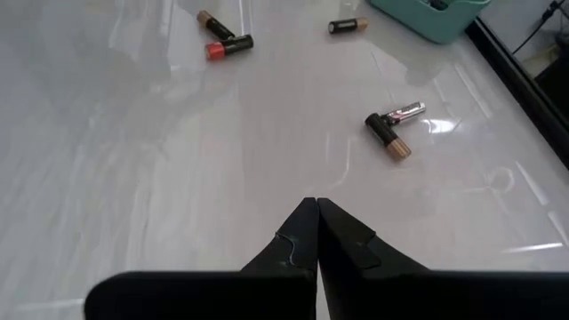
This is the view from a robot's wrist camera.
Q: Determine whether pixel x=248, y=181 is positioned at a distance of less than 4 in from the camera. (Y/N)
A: N
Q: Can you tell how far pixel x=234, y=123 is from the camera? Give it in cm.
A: 24.7
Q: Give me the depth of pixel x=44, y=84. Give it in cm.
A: 23.7
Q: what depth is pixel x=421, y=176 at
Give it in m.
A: 0.248
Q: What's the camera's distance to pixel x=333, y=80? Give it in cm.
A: 29.7
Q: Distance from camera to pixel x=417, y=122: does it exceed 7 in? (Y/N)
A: Y
